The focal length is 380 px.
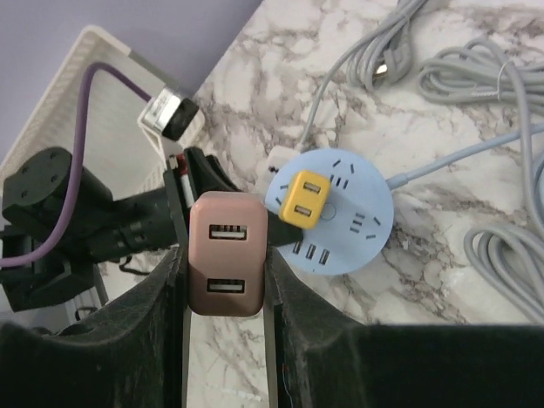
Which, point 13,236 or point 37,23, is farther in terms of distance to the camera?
point 37,23

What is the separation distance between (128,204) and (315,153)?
17.2cm

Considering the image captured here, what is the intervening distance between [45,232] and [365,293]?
301 millimetres

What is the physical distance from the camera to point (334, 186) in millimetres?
322

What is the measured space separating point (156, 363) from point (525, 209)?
340mm

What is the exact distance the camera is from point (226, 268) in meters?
0.12

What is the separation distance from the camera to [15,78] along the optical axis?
1.780 feet

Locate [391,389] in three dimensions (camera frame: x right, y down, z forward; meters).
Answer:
(0.011, 0.017, 0.035)

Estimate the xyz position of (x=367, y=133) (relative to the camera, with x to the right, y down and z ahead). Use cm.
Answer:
(10.8, -8.0, 44.0)

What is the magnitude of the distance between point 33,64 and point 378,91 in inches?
19.79

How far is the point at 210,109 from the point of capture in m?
0.63

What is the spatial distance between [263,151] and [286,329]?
17.91 inches

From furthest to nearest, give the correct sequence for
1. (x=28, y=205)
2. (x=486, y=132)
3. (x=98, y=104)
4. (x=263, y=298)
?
(x=98, y=104)
(x=486, y=132)
(x=28, y=205)
(x=263, y=298)

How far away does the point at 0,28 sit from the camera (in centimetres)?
50.0

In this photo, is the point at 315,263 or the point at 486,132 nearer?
the point at 315,263

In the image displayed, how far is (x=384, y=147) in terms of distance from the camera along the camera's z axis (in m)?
0.42

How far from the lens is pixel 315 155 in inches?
12.89

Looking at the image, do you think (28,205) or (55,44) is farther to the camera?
(55,44)

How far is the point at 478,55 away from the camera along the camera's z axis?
38.3cm

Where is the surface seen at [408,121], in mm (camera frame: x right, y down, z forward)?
(145, -88, 415)

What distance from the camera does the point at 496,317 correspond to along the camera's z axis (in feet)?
1.04

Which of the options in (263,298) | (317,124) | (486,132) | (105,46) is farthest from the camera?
(105,46)

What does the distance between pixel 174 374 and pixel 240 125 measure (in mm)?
495
